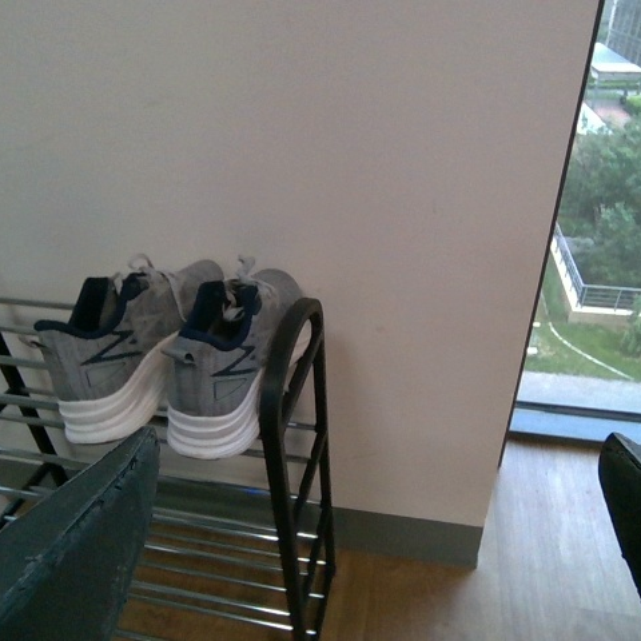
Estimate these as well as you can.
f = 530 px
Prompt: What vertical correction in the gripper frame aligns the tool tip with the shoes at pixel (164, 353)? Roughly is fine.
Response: Down 0.15 m.

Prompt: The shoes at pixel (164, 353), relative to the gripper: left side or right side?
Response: Left.

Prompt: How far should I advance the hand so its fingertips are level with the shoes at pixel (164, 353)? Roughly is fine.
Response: 0.26 m.

